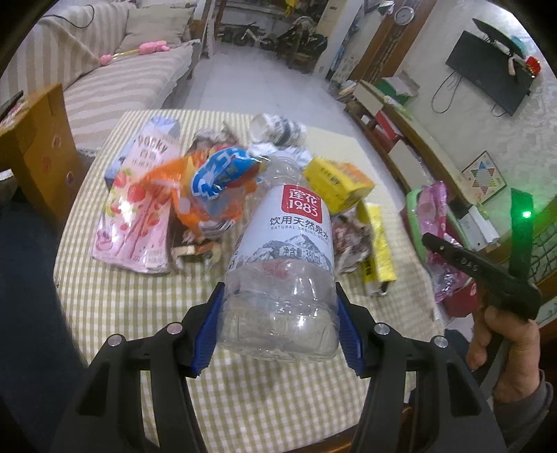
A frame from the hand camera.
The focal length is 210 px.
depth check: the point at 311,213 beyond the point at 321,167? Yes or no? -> no
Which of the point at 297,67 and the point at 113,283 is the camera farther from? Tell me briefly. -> The point at 297,67, I'd say.
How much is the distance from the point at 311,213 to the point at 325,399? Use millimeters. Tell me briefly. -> roughly 192 mm
